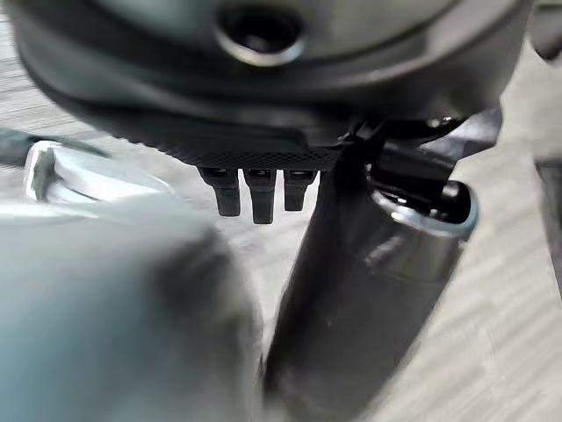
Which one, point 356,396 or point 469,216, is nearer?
point 469,216

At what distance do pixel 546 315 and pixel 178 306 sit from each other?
1220 millimetres

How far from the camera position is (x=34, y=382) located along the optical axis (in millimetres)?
99

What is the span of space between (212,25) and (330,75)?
0.021 m

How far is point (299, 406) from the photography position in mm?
100

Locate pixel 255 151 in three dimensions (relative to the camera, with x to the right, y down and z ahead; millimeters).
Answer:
(-11, -19, 73)

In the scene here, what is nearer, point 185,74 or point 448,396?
point 185,74

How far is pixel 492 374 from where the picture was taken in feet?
2.754

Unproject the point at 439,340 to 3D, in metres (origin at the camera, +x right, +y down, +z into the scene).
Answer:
(0.428, 0.349, 0.782)

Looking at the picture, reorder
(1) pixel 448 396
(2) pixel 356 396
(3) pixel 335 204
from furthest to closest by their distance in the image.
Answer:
(1) pixel 448 396, (2) pixel 356 396, (3) pixel 335 204

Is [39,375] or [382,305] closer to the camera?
[382,305]

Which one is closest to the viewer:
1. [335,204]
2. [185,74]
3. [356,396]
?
[185,74]

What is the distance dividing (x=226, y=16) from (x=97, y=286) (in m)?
0.112

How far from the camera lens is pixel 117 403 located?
0.360 ft

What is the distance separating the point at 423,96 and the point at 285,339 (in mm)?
86

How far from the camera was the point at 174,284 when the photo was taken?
0.123m

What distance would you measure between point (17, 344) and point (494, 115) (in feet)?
0.591

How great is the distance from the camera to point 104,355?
100 millimetres

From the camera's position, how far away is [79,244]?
0.434 feet

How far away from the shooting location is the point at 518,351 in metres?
0.864

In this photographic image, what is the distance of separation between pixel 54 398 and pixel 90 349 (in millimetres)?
25

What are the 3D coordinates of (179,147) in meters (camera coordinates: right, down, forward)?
(-0.030, -0.020, 0.071)

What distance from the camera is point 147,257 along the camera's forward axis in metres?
0.132
